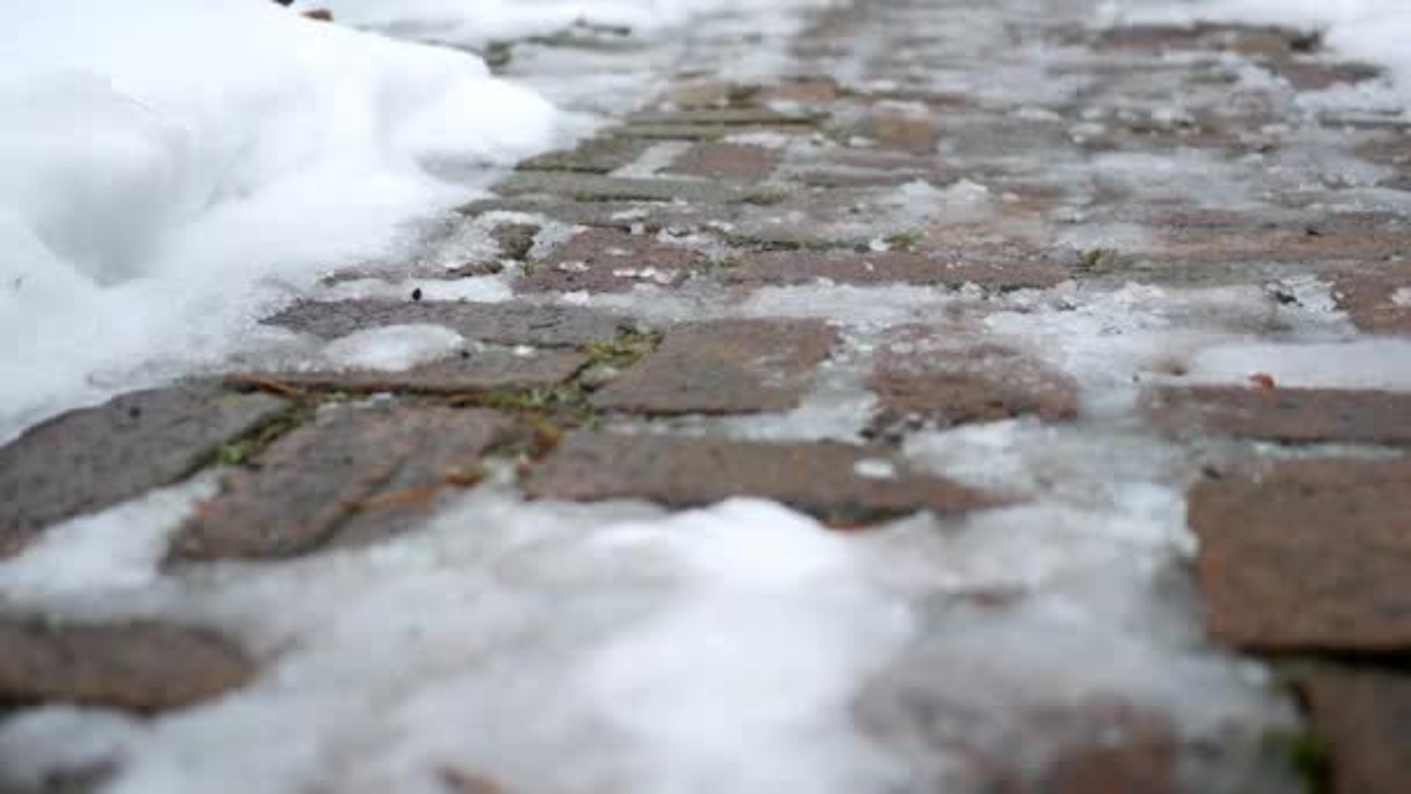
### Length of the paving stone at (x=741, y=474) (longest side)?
190 mm

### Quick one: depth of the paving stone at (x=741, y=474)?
827 mm

